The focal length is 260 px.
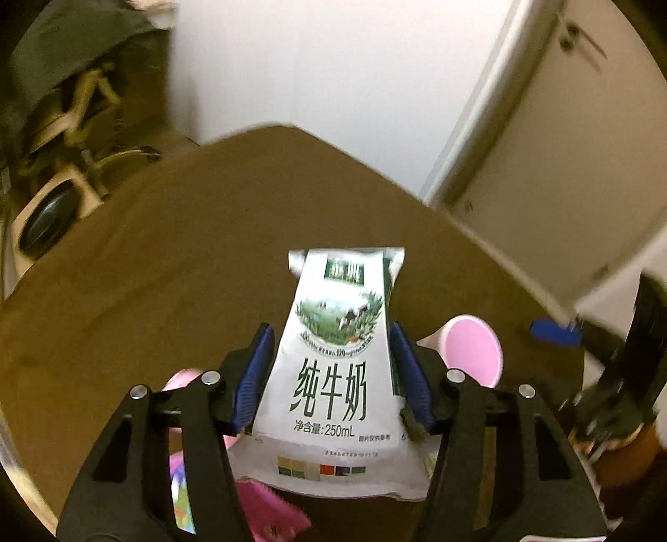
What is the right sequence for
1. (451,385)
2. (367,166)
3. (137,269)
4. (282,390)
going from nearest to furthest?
(451,385) → (282,390) → (137,269) → (367,166)

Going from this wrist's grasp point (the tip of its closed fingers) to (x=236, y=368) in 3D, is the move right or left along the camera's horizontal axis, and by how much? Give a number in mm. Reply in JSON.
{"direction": "left", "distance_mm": 33}

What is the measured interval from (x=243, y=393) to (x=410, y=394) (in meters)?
0.058

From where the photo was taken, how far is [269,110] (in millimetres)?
602

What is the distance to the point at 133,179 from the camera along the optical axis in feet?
0.672

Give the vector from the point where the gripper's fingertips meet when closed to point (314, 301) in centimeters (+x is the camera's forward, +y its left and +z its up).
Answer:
(0.2, 0.8, 1.6)

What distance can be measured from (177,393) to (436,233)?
277mm

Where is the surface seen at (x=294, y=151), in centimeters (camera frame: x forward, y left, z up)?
(29.6, 4.5, 14.3)

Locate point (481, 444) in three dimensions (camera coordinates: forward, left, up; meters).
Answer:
(0.045, -0.039, -0.046)

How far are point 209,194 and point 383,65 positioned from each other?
38.3 centimetres

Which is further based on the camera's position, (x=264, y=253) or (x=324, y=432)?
(x=264, y=253)

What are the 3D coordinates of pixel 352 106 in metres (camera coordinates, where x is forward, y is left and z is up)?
(0.452, -0.045, 0.330)

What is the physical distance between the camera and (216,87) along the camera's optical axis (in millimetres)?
659

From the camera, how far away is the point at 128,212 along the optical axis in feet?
0.605

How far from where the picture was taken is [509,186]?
0.804m

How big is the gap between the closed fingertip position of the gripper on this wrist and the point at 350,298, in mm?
21

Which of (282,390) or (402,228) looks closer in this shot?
(282,390)

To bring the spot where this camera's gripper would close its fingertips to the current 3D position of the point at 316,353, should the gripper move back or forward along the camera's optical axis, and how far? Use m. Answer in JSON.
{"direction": "back", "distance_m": 0.019}

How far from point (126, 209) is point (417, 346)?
26.4 centimetres

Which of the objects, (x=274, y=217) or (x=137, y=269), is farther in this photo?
(x=274, y=217)

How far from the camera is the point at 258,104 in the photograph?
23.82 inches

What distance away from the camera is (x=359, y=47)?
34.3 cm

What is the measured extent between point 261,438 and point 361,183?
0.895ft

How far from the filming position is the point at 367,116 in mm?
450

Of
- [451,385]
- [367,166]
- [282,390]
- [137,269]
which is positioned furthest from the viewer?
[367,166]

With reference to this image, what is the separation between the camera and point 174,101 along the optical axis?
0.873 meters

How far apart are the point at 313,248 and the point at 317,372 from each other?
0.422 feet
